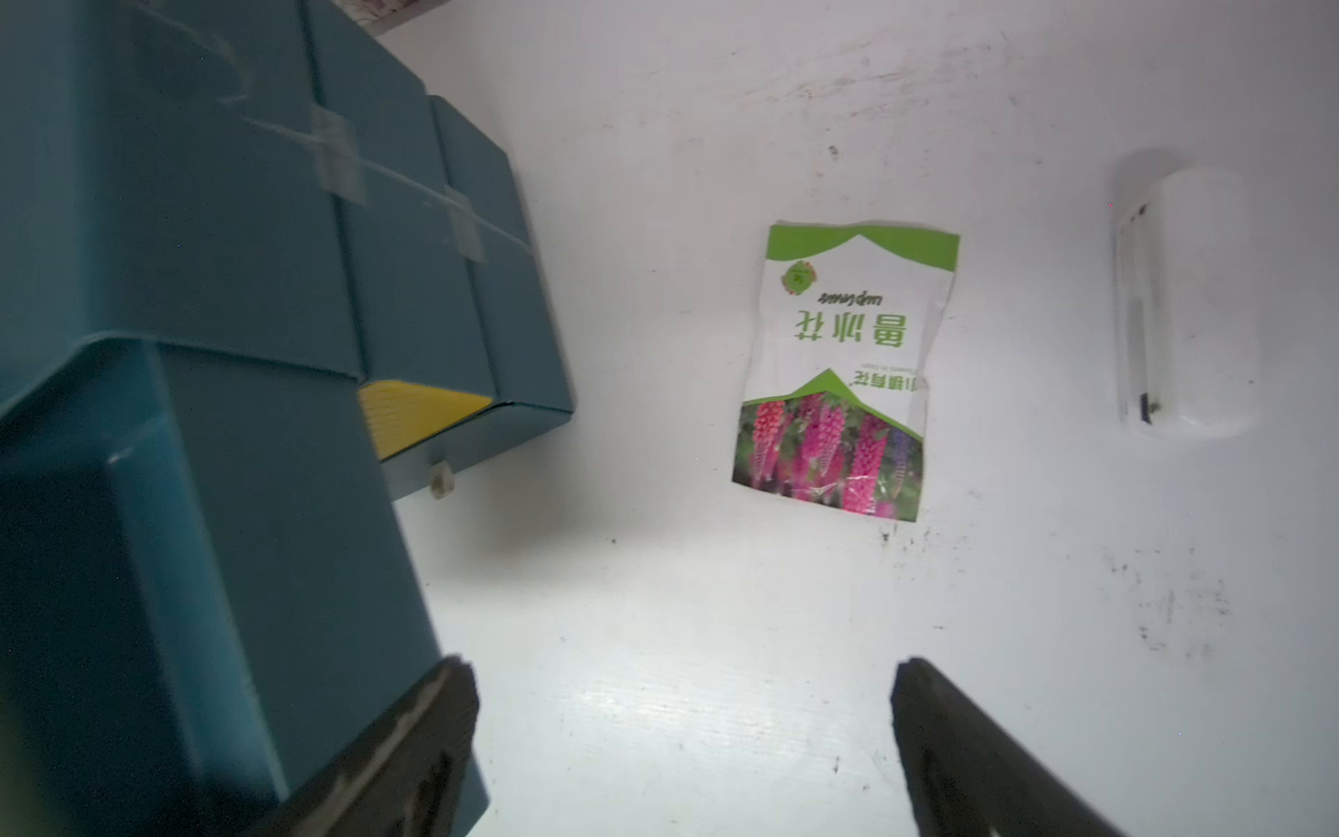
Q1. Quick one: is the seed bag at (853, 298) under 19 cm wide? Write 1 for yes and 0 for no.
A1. 1

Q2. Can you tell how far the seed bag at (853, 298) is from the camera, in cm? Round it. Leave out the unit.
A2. 26

